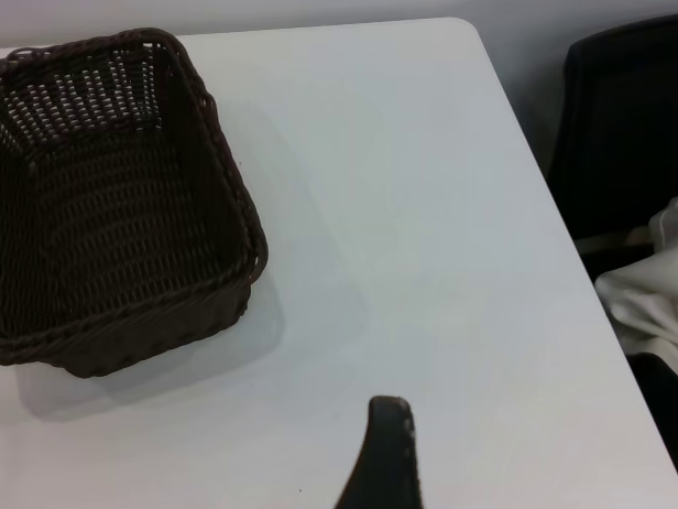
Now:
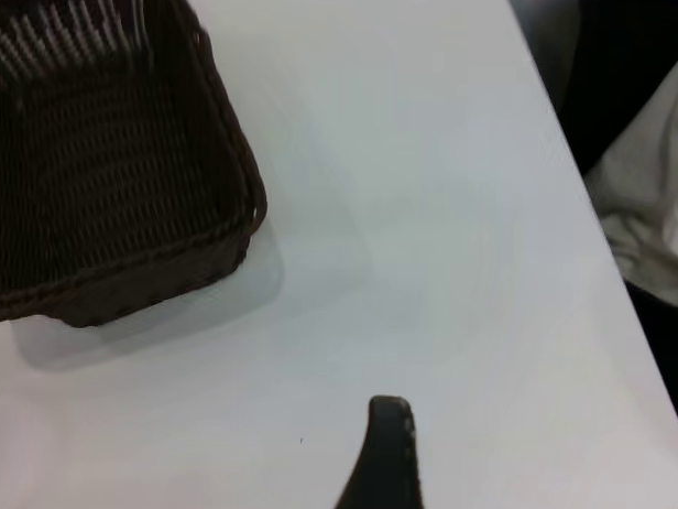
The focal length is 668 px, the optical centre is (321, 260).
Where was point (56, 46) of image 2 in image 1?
[70, 113]
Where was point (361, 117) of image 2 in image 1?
[358, 177]
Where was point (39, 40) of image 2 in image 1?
[53, 106]
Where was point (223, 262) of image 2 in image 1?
[225, 312]
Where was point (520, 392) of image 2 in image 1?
[517, 441]
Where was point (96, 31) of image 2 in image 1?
[108, 98]
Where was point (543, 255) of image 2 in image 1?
[536, 306]
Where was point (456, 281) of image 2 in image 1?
[452, 331]
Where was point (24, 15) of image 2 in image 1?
[41, 84]
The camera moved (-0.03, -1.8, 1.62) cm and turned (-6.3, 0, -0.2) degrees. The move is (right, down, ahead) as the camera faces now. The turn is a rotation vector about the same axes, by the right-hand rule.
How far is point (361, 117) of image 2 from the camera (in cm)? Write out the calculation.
Same point in image 1: (358, 177)
Lens distortion: small
Corrected for the turn = (358, 177) rotated by (6.3, 0, 0.2) degrees = (359, 101)
Shift in y = 101 - 117 = -16 px
Pixels from centre = 101 - 260 = -159 px
Depth = (focal length * move down - pixels from centre * move ahead) / shift = (668 * (-1.8) - (-159) * 1.62) / (-16) = (-1202.4 - (-257.58)) / (-16) = -944.82 / (-16) = 59.1 cm
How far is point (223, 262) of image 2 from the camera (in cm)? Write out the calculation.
Same point in image 1: (225, 312)
Lens distortion: small
Corrected for the turn = (225, 312) rotated by (6.3, 0, 0.2) degrees = (225, 238)
Shift in y = 238 - 262 = -24 px
Pixels from centre = 238 - 260 = -22 px
Depth = (focal length * move down - pixels from centre * move ahead) / shift = (668 * (-1.8) - (-22) * 1.62) / (-24) = (-1202.4 - (-35.64)) / (-24) = -1166.76 / (-24) = 48.6 cm
